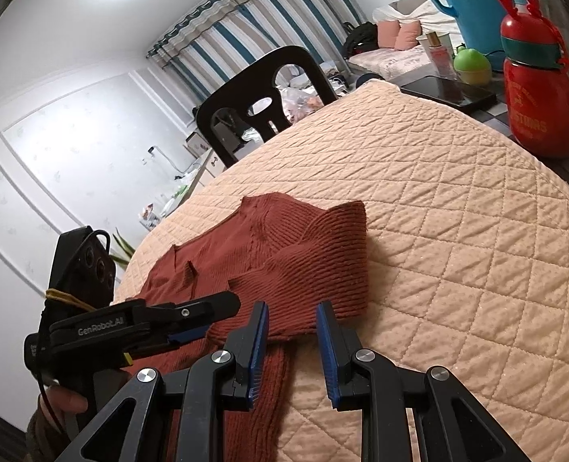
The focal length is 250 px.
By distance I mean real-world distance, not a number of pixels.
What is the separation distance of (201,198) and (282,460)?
0.542 meters

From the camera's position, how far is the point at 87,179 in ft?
5.144

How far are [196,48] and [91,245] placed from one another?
4316mm

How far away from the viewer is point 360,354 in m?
0.075

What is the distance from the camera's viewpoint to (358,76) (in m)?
2.617

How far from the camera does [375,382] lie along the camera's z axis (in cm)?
6.1

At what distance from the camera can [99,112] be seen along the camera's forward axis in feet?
6.129

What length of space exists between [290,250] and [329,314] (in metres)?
0.086

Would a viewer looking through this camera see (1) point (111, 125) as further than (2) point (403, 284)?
Yes

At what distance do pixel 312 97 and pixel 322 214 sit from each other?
152.6 cm

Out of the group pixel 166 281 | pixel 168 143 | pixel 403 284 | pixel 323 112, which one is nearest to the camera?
pixel 403 284

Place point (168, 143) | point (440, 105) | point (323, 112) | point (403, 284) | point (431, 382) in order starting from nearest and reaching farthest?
point (431, 382) → point (403, 284) → point (440, 105) → point (323, 112) → point (168, 143)

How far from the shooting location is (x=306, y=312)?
153mm

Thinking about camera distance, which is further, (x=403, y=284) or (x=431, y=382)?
(x=403, y=284)

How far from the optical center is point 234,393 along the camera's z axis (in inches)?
2.50

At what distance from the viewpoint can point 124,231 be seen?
5.746 ft

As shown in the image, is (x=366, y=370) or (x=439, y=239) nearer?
(x=366, y=370)

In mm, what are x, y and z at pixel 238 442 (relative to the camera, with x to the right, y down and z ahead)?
(-33, 141, 120)

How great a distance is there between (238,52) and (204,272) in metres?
4.099

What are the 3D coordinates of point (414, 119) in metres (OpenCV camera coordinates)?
(0.164, -0.145, 0.262)

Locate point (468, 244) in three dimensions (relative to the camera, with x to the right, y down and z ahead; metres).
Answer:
(0.124, 0.007, 0.133)

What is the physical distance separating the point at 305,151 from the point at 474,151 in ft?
0.836

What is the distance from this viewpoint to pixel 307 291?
0.525ft
